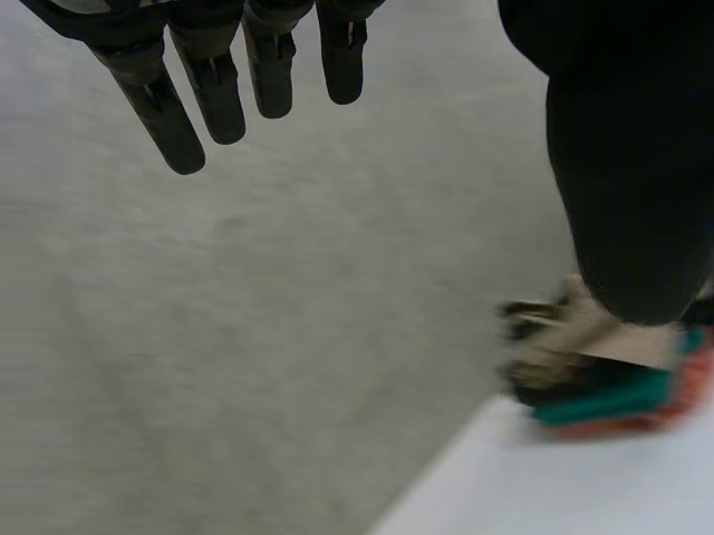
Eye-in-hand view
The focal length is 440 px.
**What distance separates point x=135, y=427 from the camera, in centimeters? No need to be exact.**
59 cm, roughly.

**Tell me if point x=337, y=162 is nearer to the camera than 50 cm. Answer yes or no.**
No

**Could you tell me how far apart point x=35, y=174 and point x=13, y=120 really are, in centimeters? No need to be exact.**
Estimated: 9 cm.

